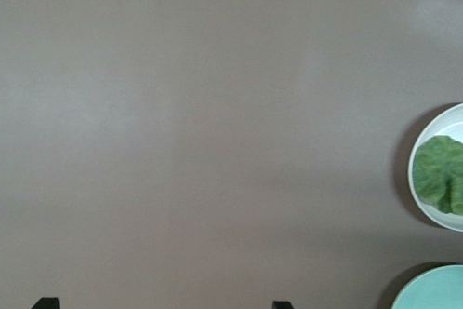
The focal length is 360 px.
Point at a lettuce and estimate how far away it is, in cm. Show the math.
Position in the image: (447, 177)
Opposite edges: (447, 136), (447, 212)
Size in pixels = 212 - 136 = 76 px
Real size ~ 11.7 cm
Distance = focal length * real size / size in pixels = 360 * 11.7 / 76 = 55.4 cm
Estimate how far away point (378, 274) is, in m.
0.58
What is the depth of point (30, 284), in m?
0.61
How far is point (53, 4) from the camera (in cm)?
55.8
